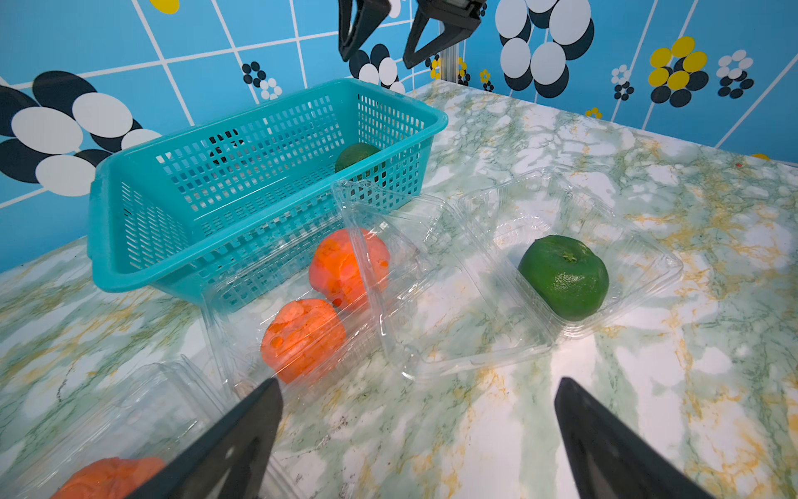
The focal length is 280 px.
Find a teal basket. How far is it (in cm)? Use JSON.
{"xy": [198, 200], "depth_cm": 40.5}
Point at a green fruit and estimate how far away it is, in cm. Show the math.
Location: (561, 267)
Endpoints: (541, 296), (592, 252)
Span in pixels = √((592 - 541)² + (296 - 252)²) = 67 px
Actual span ≈ 5.8 cm
Distance = focal length · actual span / span in pixels = 280 · 5.8 / 67 = 24.2 cm
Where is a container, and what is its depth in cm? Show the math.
Location: (533, 206)
Endpoints: (525, 175), (627, 310)
Span in pixels = √((627 - 525)² + (310 - 175)²) = 169 px
Actual span ≈ 21.7 cm
Distance = focal length · actual span / span in pixels = 280 · 21.7 / 169 = 36.0 cm
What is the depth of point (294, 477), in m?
0.200
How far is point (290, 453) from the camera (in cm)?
21.1
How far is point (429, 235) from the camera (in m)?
0.357
